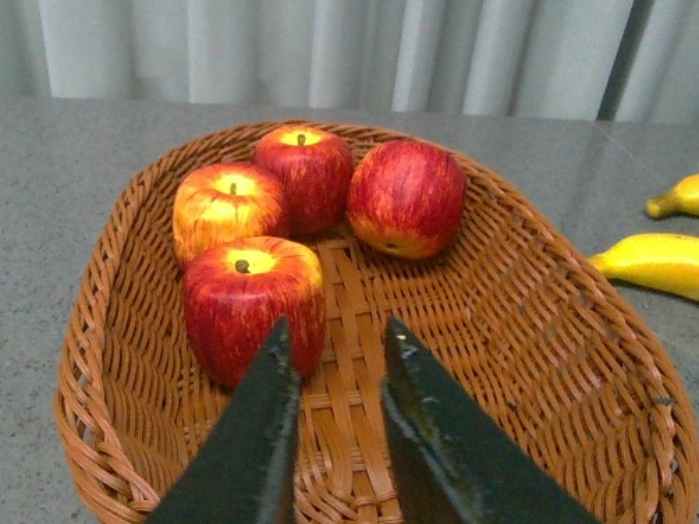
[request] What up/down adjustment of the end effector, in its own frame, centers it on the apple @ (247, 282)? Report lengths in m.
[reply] For the arm to point straight at the apple @ (247, 282), its up/down shift in the gripper frame is 0.078 m down.
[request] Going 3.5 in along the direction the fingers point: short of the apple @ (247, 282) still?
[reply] yes
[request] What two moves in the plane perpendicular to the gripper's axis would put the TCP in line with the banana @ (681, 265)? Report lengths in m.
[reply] To center the banana @ (681, 265) on the tool axis, the gripper moves 0.246 m right and 0.135 m down.
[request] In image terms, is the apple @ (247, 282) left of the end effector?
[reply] yes
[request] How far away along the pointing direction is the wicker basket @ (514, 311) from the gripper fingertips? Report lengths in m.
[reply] About 0.149 m along the axis.
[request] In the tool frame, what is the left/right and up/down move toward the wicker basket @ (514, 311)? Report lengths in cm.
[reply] It's 11.7 cm right and 12.5 cm down in the gripper's frame.
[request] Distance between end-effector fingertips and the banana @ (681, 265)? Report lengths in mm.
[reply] About 348 mm straight-line.
